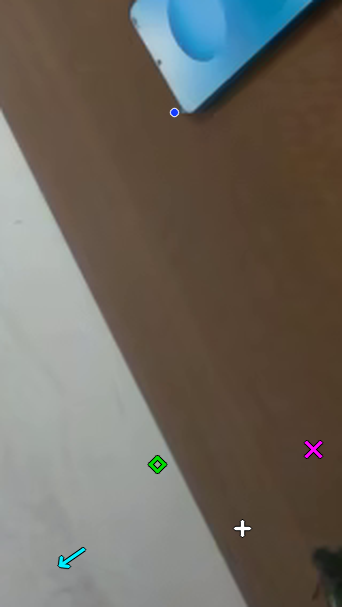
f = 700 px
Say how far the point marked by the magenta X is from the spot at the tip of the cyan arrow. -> 260 mm
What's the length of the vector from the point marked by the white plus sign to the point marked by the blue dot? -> 360 mm
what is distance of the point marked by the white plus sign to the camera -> 607 mm
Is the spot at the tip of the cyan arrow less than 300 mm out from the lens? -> no
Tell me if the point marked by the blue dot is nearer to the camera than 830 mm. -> yes
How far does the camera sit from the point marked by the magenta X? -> 469 mm
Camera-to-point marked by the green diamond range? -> 654 mm
